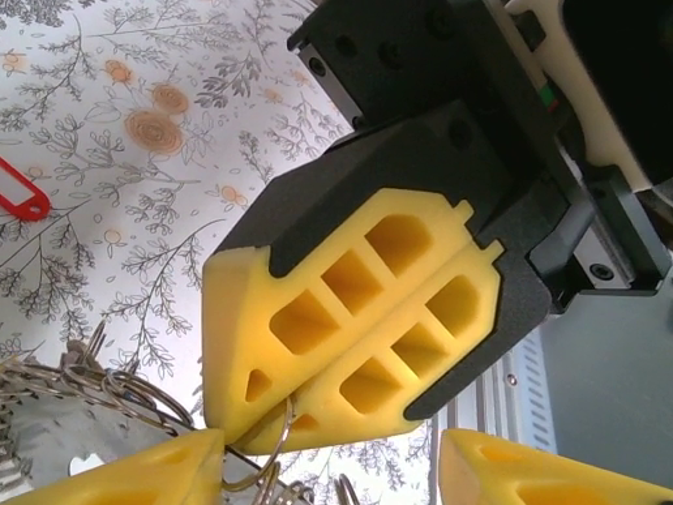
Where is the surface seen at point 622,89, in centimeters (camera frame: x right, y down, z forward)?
(4.5, -2.5, 8.0)

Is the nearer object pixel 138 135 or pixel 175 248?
pixel 175 248

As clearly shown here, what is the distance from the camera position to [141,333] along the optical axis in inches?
10.47

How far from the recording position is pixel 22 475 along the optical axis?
0.198 metres

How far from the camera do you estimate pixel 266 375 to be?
0.306 feet

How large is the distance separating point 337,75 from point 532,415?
37.8 centimetres

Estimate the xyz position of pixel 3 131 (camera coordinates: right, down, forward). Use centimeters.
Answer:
(-18.9, -6.9, 28.4)

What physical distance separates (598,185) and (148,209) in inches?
10.35

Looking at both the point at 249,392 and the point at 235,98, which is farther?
the point at 235,98

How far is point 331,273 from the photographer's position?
9.9 centimetres

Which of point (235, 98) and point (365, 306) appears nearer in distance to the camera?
point (365, 306)

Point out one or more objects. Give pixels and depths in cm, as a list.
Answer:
- red-tagged key (3,185): 26.5 cm

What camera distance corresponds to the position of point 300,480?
27.0 cm

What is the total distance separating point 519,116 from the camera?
9.9 centimetres

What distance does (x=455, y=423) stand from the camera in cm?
36.3

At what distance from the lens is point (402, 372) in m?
0.101

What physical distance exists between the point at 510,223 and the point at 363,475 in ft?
0.785

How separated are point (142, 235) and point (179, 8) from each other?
0.831 ft
